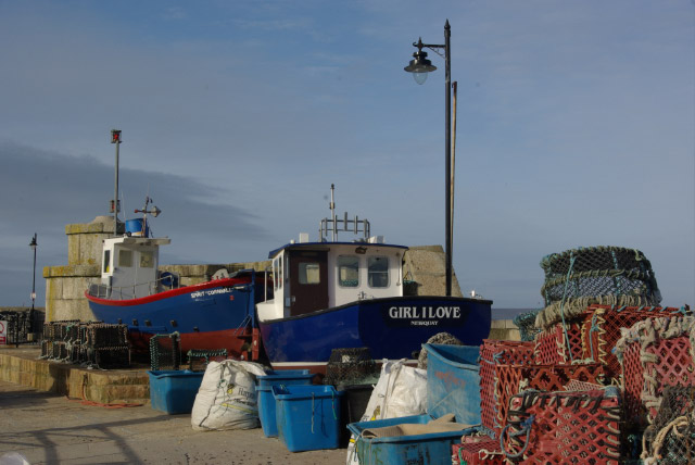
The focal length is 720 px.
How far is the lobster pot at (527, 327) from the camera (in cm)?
792.0
